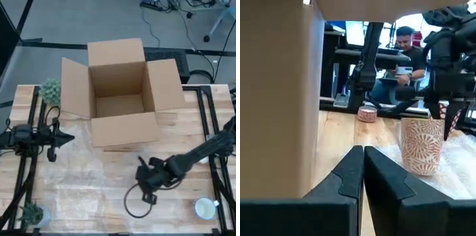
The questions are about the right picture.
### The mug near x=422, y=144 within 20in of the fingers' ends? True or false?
True.

